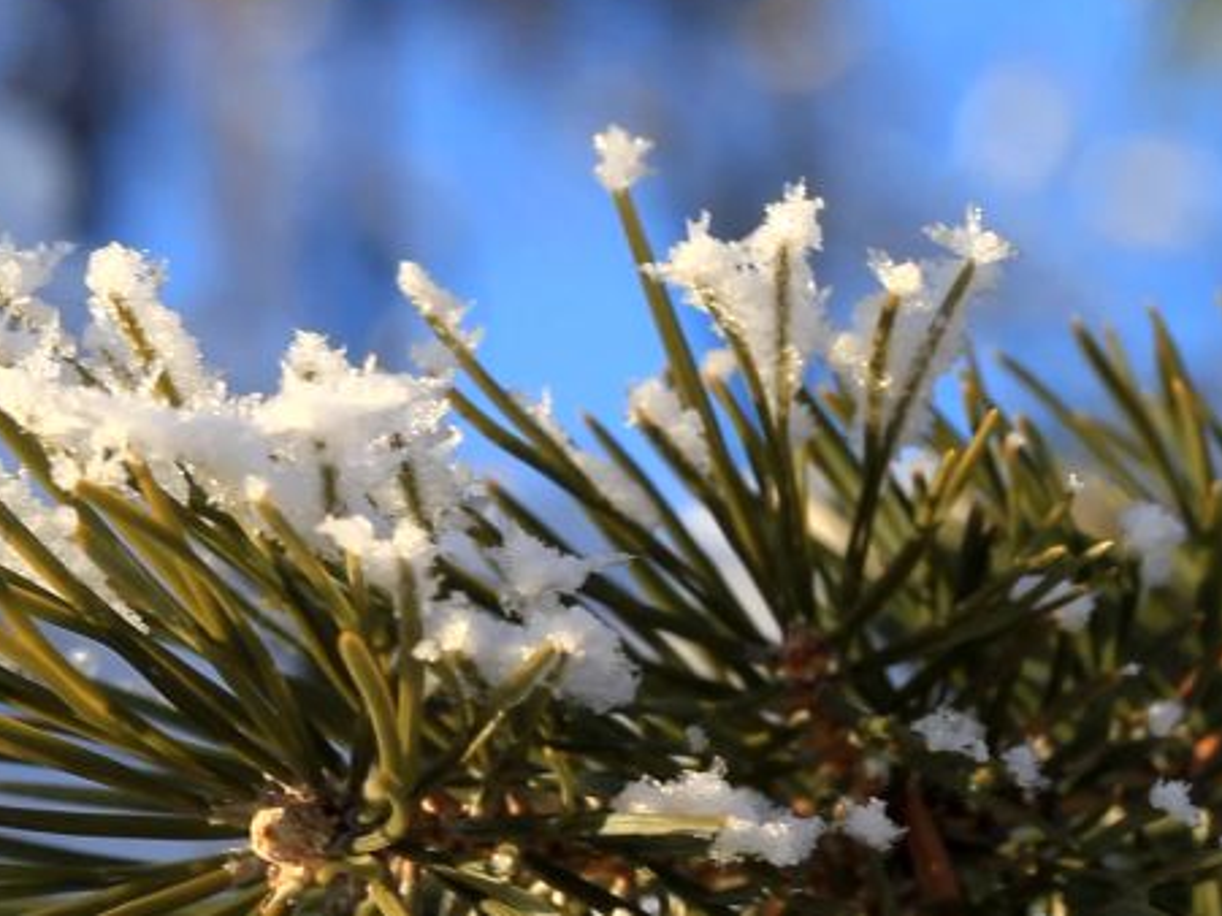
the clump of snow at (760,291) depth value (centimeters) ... 19
